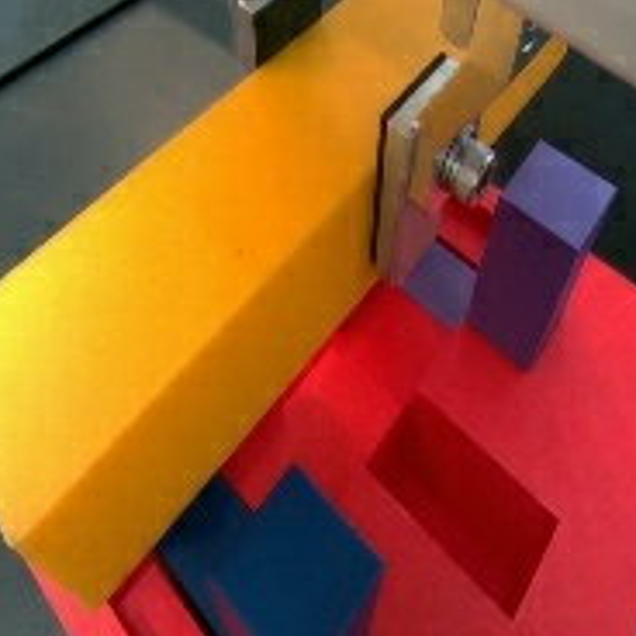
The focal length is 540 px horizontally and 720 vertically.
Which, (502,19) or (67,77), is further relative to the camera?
(67,77)

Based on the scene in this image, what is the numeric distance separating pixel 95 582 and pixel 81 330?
37 mm

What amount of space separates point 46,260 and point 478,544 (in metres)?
0.20

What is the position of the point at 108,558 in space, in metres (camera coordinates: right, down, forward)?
(-0.039, 0.034, 0.101)

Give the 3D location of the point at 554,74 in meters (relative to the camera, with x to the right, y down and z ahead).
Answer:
(0.130, -0.101, 0.295)

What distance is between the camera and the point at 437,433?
0.720 ft

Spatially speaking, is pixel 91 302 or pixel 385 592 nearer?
pixel 91 302

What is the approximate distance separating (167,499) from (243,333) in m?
0.03

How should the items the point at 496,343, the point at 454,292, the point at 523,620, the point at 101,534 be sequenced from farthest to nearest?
1. the point at 454,292
2. the point at 496,343
3. the point at 523,620
4. the point at 101,534

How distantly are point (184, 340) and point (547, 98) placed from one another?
275mm

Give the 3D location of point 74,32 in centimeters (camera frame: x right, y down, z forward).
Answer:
(-19.3, -16.9, 41.8)

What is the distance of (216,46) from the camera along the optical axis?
0.42 m

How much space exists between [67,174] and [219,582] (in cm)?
28.8

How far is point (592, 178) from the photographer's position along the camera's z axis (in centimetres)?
19.1

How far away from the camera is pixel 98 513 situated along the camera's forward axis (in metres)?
0.09

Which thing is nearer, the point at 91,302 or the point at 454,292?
the point at 91,302

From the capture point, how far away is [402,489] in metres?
0.24

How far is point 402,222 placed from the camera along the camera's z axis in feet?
0.39

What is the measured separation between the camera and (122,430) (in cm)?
8.6

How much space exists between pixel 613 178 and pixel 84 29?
0.39m

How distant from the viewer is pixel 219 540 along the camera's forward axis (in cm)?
19.4

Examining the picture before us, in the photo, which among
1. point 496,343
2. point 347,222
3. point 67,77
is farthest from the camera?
point 67,77

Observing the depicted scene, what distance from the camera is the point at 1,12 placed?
390mm
